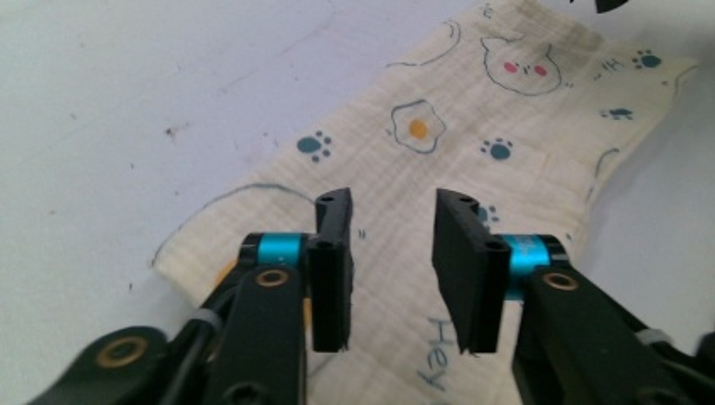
Work out how far the cloth at [471, 108] is from the camera's viewpoint.
A: 217mm B: 433mm
Answer:
A
Work out how far the spot at pixel [375, 118] is from the camera's viewpoint.
A: 124mm B: 200mm C: 323mm
Answer:
B
Work out how far the spot at pixel [191, 235] is from the camera's viewpoint.
A: 99mm B: 68mm C: 146mm D: 215mm
Answer:
C
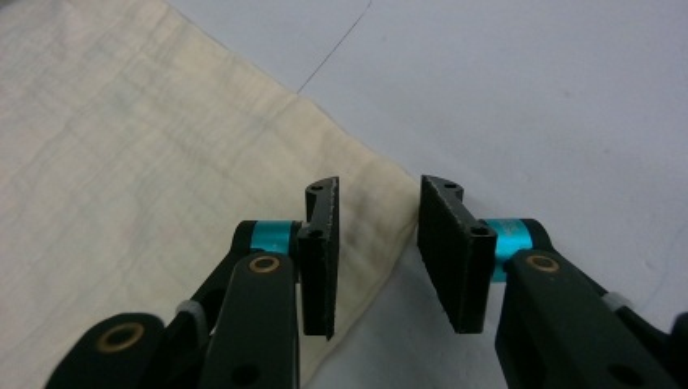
Work out how far the spot at pixel [203, 75] is from the camera's viewpoint.
A: 280mm B: 157mm
Answer:
B
Work out how far the cloth at [122, 146] is from the camera's viewpoint.
A: 151mm B: 570mm C: 293mm D: 1107mm
Answer:
A
Work out how far the spot at pixel [653, 294] is from the camera's viewpoint.
A: 141mm B: 92mm
Answer:
B
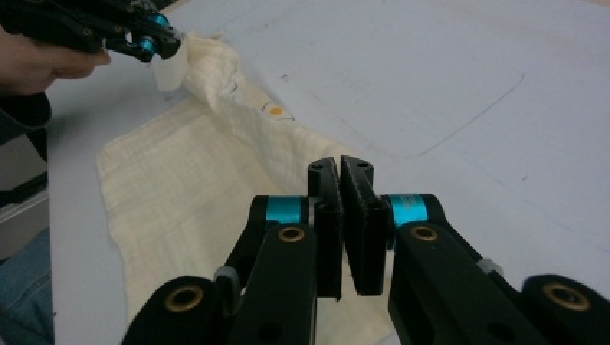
Work out how far the cloth at [187, 187] is from the camera's viewpoint.
A: 137mm B: 262mm
Answer:
B
Work out how far the spot at pixel [322, 216] is from the camera's viewpoint.
A: 52mm B: 78mm
Answer:
B
Work out how far the spot at pixel [571, 223] is from the camera's viewpoint.
A: 117mm B: 174mm C: 257mm D: 380mm
Answer:
B
